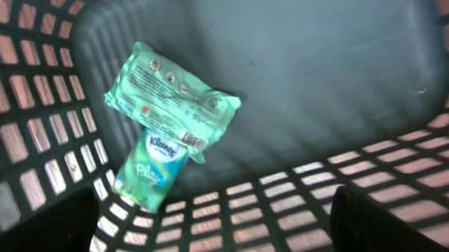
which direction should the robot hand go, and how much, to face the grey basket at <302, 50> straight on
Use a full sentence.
To aim the arm at the grey basket at <302, 50>, jog it 109 millimetres right and 13 millimetres up.

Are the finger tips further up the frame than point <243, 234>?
Yes.

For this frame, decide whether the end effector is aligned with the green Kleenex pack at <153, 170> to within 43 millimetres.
No

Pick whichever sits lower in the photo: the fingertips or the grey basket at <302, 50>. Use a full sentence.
In the photo, the fingertips appear lower than the grey basket at <302, 50>.

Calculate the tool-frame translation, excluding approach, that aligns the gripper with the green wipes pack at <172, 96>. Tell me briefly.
You'd move 30 millimetres left and 26 millimetres down.

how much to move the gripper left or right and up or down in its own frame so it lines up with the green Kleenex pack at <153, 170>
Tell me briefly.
The gripper should go 49 millimetres left and 92 millimetres down.

